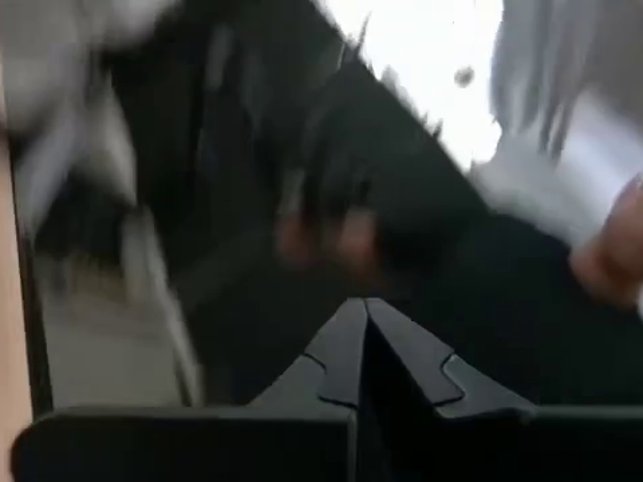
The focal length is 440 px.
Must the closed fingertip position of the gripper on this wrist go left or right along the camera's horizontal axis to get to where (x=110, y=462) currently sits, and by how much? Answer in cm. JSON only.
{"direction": "left", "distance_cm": 2.9}

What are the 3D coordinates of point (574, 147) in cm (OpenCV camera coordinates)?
(137.6, -50.7, 233.0)

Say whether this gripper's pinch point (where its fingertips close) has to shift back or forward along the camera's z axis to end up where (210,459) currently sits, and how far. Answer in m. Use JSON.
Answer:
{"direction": "back", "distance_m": 0.073}

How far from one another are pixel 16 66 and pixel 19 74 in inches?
0.40

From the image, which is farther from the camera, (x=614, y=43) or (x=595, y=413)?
(x=614, y=43)

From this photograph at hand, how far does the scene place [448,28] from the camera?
6.829ft

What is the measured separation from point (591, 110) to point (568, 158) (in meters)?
0.290

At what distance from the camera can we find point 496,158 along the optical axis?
2457 millimetres

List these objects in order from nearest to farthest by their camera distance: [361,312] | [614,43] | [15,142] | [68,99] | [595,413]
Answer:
[595,413], [361,312], [15,142], [68,99], [614,43]

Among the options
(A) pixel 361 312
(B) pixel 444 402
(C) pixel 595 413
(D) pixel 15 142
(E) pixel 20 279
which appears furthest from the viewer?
(D) pixel 15 142

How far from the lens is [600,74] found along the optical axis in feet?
7.079

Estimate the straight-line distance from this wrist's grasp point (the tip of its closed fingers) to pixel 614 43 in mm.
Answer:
2651

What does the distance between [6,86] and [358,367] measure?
2.166 ft

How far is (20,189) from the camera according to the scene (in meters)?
0.484

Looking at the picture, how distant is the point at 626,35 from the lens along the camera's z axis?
208.4 centimetres

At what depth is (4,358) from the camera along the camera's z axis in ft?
1.210

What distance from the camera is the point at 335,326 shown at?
3.42 inches

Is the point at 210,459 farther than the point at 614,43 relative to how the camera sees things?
No

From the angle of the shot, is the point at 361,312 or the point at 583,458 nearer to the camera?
the point at 583,458

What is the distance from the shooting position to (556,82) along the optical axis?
87.09 inches

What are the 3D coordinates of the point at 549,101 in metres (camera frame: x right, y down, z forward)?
(1.194, -0.732, 2.239)

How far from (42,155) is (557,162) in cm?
245.3

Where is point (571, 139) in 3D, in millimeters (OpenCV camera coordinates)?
(1368, -554, 2342)

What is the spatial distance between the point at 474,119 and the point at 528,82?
1.070ft

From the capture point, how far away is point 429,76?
215.4cm

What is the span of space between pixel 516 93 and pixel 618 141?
597mm

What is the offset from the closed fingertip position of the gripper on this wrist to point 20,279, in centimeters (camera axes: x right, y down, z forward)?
(-30.6, 1.7, 31.5)
